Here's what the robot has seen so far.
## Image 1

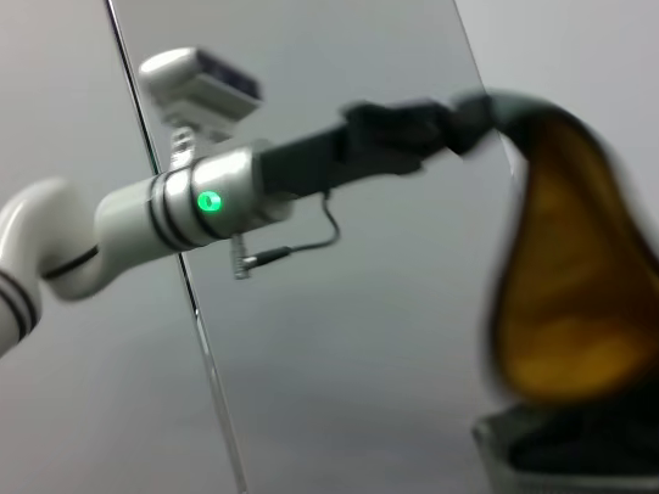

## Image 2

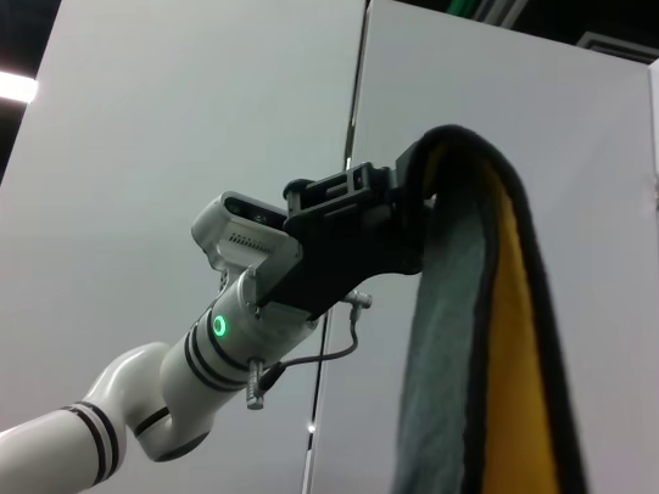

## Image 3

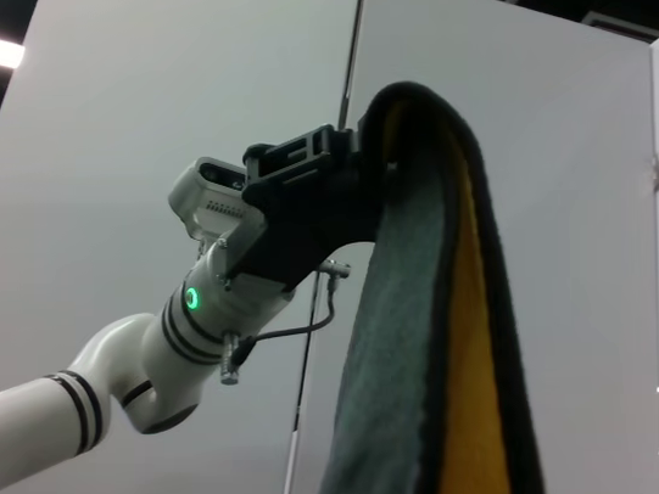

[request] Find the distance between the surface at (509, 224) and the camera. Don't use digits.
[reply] eighty-four centimetres
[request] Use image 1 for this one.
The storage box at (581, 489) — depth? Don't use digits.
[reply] forty-six centimetres
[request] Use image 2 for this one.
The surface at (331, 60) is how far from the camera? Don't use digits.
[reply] eighty-nine centimetres
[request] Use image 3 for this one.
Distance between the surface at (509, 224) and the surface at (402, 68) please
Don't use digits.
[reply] twenty-two centimetres
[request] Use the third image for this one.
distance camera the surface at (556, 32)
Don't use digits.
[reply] ninety-three centimetres
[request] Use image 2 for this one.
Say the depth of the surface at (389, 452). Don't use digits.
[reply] seventy-five centimetres
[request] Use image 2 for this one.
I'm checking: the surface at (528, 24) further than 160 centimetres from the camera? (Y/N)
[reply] Y
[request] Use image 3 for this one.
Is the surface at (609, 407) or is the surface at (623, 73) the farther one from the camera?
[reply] the surface at (623, 73)
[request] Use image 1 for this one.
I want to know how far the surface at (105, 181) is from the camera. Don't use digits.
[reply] seventy-five centimetres
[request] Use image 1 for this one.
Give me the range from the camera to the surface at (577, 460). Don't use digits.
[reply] forty-six centimetres
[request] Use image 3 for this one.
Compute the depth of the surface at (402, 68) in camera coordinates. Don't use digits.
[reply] eighty-seven centimetres
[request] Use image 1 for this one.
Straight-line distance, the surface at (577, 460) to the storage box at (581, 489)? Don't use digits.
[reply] two centimetres
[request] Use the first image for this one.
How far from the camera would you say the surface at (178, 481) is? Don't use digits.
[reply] seventy centimetres
